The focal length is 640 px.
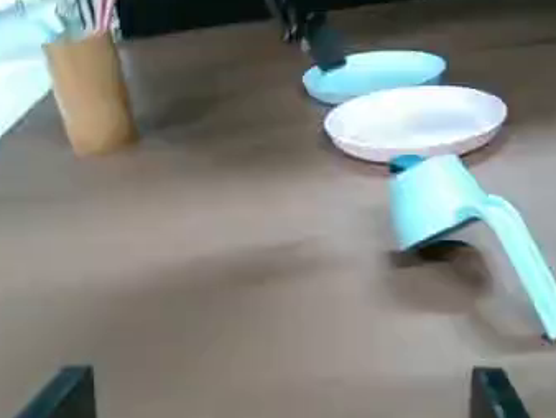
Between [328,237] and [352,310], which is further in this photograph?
[328,237]

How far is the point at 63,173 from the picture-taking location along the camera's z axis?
0.705m

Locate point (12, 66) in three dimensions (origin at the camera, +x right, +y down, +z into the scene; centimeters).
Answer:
(-52.4, -28.3, 127.9)

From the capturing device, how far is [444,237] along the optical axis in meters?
0.466

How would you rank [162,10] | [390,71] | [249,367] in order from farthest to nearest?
[162,10] > [390,71] > [249,367]

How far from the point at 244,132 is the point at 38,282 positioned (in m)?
0.305

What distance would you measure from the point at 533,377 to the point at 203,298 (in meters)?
0.221

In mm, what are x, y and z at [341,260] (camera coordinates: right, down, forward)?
(46, 37, 464)

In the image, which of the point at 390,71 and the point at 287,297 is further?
the point at 390,71

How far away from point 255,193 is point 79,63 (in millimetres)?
262

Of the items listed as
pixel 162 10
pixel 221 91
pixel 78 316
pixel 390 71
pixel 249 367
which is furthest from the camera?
pixel 162 10

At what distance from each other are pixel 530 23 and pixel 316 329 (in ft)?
2.619

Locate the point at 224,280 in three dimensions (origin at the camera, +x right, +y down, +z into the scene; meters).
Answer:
(-0.038, 0.051, 0.466)

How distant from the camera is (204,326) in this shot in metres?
0.420

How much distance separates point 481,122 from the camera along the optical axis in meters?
0.627

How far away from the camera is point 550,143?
582 mm

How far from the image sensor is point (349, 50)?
995 millimetres

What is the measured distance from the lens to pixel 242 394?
36.1 centimetres

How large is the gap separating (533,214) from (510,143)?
0.139 meters

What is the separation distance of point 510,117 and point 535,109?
36 mm

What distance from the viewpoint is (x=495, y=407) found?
4.68 inches

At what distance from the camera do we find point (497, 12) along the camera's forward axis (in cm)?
109.5

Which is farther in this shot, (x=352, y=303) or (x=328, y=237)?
(x=328, y=237)
